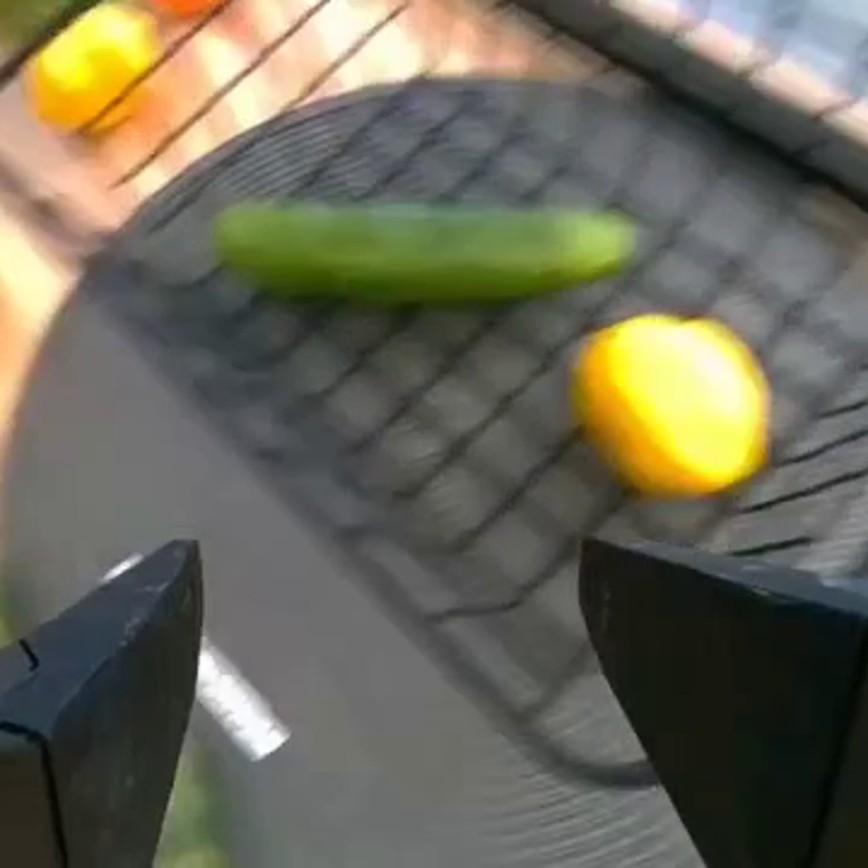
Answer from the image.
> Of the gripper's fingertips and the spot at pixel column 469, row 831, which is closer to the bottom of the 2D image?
the spot at pixel column 469, row 831
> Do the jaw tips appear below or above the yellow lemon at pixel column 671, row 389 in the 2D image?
below
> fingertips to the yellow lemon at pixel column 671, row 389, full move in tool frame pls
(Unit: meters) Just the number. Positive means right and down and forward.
(0.106, 0.022, 0.157)
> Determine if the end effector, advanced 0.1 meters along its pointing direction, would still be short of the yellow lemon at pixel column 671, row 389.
yes
